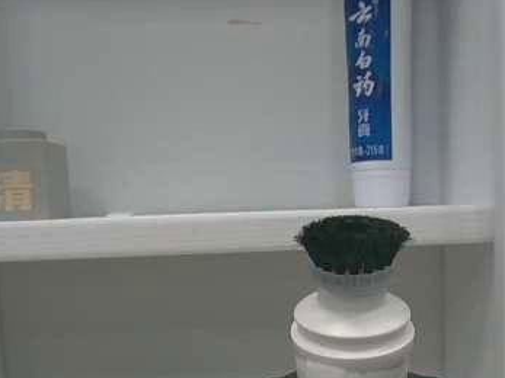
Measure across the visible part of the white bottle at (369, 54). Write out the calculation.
Real size ≈ 3.2 cm
Opposite edges: (346, 54), (409, 55)
Size in pixels = sqrt((409 - 346)^2 + (55 - 54)^2) = 63 px
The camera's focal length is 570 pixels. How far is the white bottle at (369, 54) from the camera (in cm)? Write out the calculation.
Depth = focal length * real size / size in pixels = 570 * 3.2 / 63 = 29.0 cm
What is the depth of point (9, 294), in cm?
31.3
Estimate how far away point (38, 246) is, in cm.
23.2
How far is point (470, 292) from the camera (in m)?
0.278
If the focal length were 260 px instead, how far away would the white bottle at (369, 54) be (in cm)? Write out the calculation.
Depth = focal length * real size / size in pixels = 260 * 3.2 / 63 = 13.2 cm
